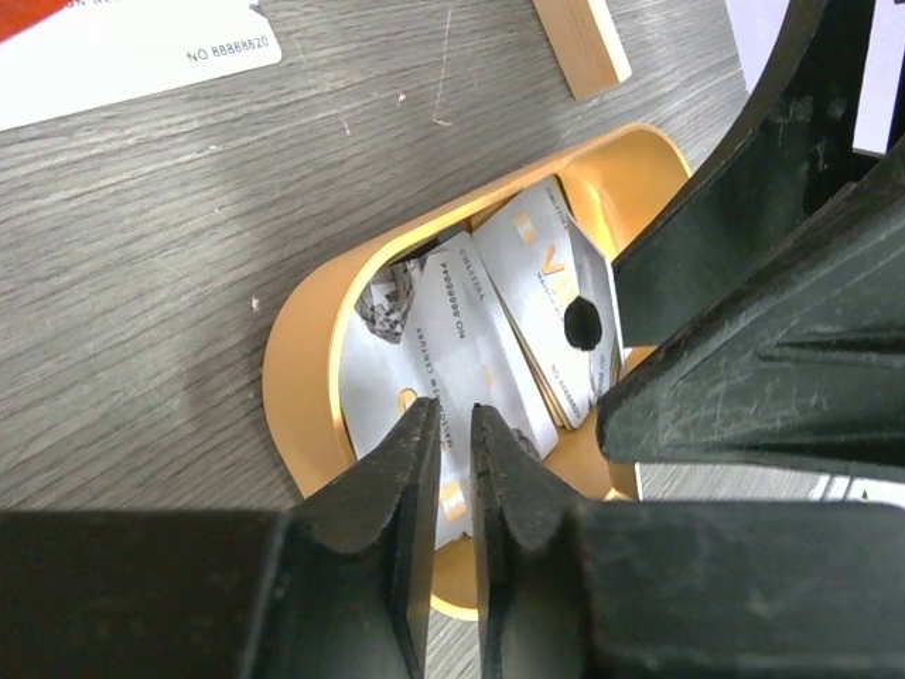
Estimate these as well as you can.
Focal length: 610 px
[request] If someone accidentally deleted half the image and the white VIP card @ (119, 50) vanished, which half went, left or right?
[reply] left
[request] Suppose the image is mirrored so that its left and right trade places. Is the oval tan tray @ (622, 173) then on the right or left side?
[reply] left
